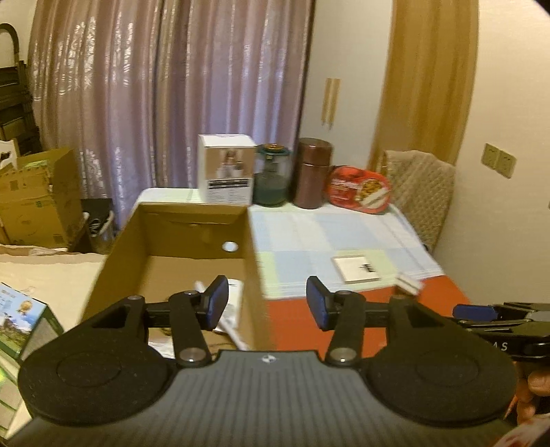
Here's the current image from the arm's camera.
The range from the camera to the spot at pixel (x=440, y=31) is 24 in.
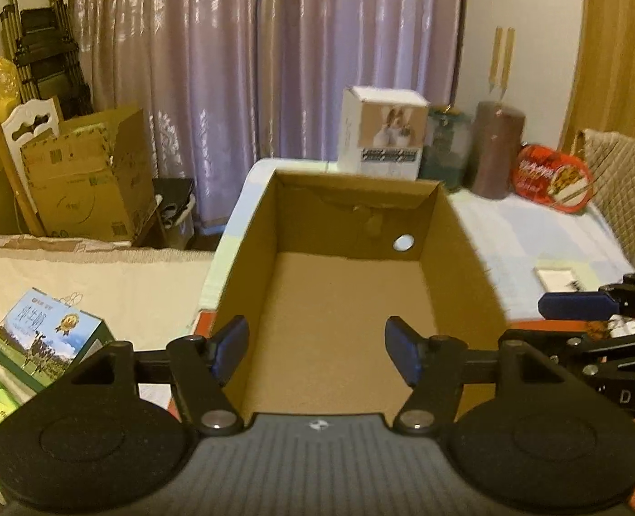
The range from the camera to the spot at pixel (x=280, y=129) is 57 in.
